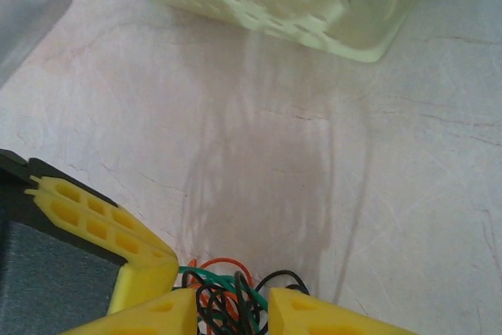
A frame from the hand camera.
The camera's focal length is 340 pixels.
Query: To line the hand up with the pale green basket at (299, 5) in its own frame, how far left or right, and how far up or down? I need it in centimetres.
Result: right 2.3 centimetres, then up 7.5 centimetres
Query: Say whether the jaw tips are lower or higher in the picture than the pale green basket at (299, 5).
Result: lower
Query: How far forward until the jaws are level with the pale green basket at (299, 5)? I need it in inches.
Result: 2.5 inches
